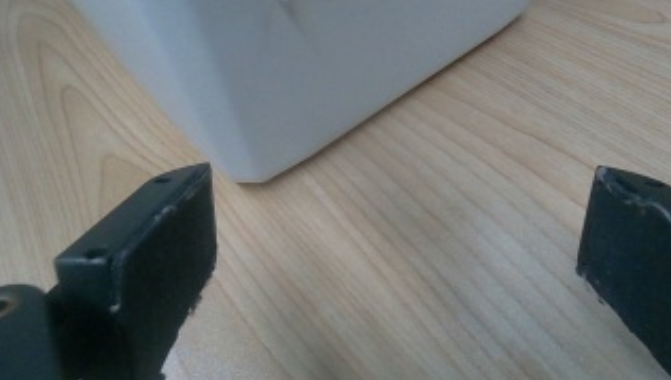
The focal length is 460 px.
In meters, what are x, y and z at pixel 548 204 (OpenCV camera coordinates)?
(0.068, 0.005, 0.145)

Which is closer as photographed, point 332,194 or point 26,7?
point 332,194

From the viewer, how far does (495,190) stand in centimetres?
15.1

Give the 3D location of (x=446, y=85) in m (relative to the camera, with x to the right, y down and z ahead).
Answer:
(0.045, -0.042, 0.184)

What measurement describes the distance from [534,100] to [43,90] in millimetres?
217

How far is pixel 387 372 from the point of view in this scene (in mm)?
121

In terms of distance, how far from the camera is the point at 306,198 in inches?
6.24

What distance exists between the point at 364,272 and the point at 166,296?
7.2 cm

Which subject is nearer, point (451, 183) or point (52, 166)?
point (451, 183)

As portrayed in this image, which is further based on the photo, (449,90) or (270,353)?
(449,90)

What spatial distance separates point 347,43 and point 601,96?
0.104m

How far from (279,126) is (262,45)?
3.0 centimetres

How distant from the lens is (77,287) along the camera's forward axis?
64 mm

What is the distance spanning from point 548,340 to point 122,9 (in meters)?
0.144

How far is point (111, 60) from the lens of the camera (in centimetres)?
22.4

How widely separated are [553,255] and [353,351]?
0.064 meters

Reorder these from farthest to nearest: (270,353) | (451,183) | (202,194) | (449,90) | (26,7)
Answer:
(26,7) > (449,90) > (451,183) > (270,353) > (202,194)

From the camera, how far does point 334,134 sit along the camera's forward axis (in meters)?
0.164

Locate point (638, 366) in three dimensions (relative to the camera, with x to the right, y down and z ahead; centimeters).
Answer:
(7.6, 4.4, 11.4)

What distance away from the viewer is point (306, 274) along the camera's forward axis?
14.1 centimetres

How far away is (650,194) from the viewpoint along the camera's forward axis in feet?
0.254

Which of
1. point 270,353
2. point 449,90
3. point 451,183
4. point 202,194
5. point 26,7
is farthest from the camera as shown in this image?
point 26,7

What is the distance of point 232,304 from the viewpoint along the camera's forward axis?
5.45 inches
